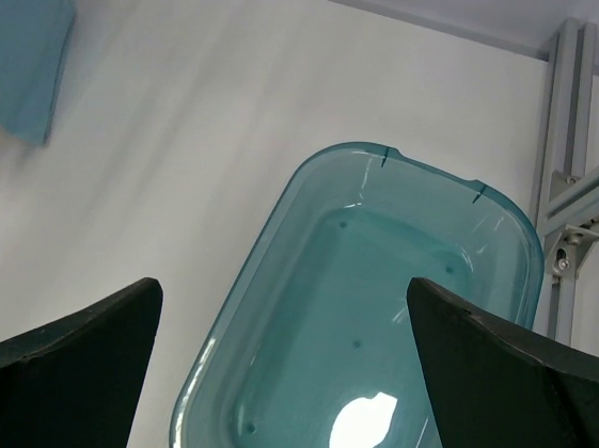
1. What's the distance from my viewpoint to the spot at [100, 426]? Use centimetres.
Around 10 centimeters.
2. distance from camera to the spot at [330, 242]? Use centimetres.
Around 48 centimeters.
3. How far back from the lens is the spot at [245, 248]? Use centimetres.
Around 47 centimeters.
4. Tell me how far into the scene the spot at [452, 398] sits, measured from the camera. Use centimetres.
Around 11 centimeters.
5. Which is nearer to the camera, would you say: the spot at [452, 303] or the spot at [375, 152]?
The spot at [452, 303].
